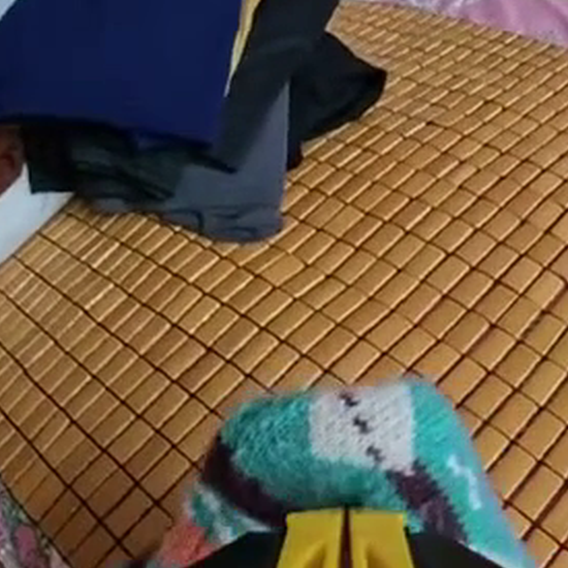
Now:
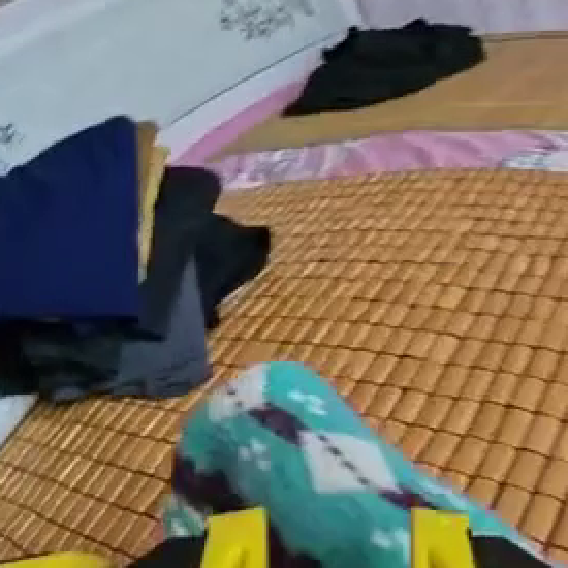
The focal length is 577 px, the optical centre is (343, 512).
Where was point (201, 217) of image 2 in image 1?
[306, 37]
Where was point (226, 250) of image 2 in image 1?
[328, 86]
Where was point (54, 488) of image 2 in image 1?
[79, 315]
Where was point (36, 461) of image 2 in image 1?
[62, 274]
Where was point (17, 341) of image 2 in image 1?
[64, 141]
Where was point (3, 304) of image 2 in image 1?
[55, 103]
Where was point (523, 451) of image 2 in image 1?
out of view
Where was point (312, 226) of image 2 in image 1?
[428, 74]
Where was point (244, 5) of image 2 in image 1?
out of view
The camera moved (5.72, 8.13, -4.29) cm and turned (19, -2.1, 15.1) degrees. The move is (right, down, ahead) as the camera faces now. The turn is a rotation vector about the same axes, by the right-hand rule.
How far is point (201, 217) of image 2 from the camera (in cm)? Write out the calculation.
Match in image 1: (306, 37)
Lens distortion: too large to triangulate
Depth by eye ≈ 65.5 cm
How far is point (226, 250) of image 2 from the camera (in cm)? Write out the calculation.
Match in image 1: (328, 86)
Lens distortion: too large to triangulate
Depth by eye ≈ 64.3 cm
